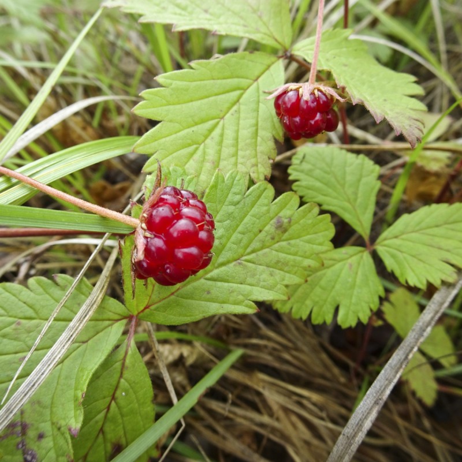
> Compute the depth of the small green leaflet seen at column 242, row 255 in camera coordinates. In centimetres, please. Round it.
About 9 cm
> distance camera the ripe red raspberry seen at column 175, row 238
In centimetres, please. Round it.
About 7 cm
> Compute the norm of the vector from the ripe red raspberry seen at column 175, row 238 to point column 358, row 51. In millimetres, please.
About 51 mm
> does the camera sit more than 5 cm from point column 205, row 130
Yes
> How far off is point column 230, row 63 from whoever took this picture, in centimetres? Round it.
About 10 cm
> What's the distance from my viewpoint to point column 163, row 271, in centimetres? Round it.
About 8 cm
